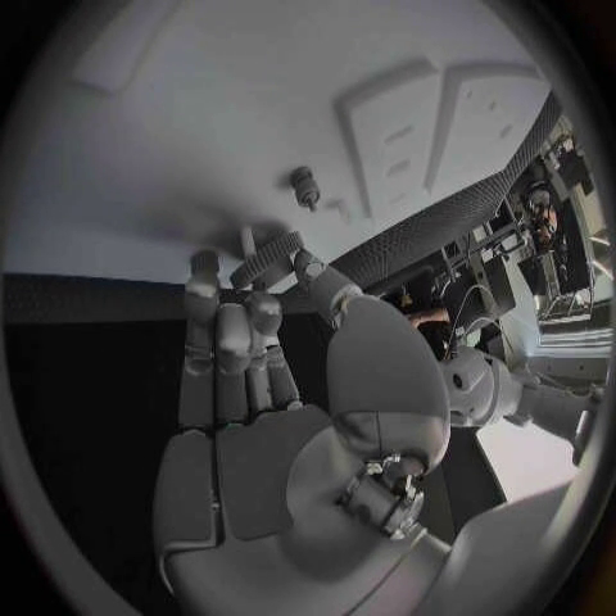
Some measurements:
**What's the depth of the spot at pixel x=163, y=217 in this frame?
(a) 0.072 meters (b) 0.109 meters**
(a) 0.072 meters

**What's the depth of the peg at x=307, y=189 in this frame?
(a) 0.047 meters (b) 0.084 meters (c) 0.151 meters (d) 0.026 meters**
(b) 0.084 meters

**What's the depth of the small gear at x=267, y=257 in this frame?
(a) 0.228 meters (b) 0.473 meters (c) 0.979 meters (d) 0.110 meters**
(d) 0.110 meters

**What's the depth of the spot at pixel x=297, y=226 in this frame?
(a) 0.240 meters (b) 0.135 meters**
(b) 0.135 meters

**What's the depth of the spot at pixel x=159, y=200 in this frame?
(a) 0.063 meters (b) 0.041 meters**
(a) 0.063 meters

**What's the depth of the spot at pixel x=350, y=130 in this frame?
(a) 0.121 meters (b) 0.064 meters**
(b) 0.064 meters

